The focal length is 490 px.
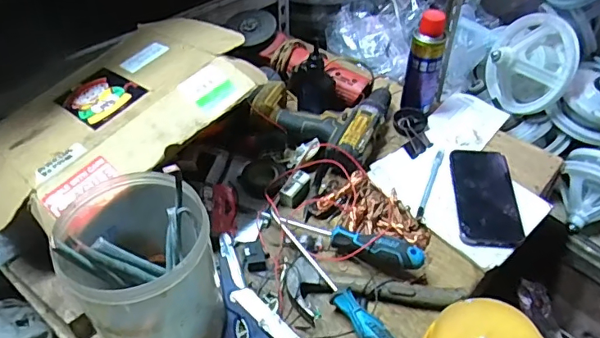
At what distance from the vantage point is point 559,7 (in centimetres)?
92.9

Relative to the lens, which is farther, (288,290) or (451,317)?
(288,290)

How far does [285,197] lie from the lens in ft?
2.210

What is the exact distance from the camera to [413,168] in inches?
28.22

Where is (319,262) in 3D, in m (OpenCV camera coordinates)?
(0.024, 0.115, 0.609)

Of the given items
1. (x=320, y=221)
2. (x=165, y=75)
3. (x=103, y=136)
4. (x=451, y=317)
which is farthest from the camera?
(x=320, y=221)

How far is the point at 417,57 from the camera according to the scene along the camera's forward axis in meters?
0.755

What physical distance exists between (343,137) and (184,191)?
297mm

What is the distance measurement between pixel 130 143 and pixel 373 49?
1.801ft

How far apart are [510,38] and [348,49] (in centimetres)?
29.3

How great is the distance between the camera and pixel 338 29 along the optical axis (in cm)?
96.4

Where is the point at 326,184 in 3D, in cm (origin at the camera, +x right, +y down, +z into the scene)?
(3.8, 2.3, 70.4)

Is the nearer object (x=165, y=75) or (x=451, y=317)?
(x=451, y=317)

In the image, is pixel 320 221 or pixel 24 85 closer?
pixel 320 221

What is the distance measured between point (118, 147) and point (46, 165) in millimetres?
81

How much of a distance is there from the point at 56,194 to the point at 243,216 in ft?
0.772

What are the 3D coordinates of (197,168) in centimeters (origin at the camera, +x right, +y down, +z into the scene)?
(-14.7, -0.1, 71.2)

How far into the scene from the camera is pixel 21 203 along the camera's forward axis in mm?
513

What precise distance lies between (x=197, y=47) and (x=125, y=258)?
0.296 meters

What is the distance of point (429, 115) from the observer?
2.719 ft

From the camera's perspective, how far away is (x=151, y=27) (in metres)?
0.715

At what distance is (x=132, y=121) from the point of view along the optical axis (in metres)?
0.554

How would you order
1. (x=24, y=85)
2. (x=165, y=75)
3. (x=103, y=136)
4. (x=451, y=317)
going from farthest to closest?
1. (x=24, y=85)
2. (x=165, y=75)
3. (x=103, y=136)
4. (x=451, y=317)
